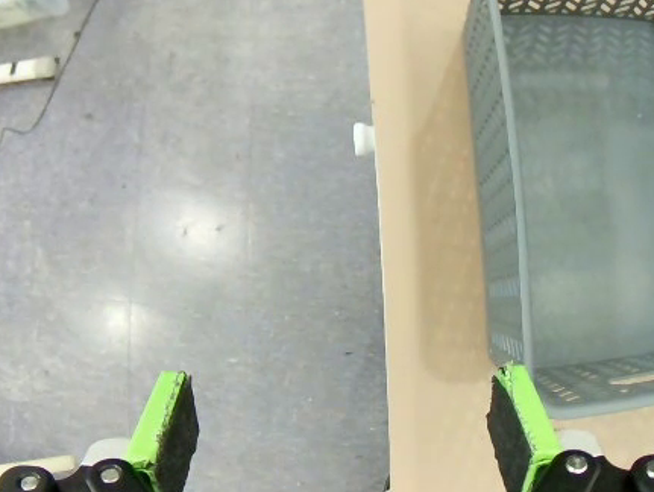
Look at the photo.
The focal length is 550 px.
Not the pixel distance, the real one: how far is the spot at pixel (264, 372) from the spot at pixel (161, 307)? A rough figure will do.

about 1 foot

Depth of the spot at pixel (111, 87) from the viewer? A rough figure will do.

about 4 feet

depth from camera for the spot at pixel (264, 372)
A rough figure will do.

about 4 feet

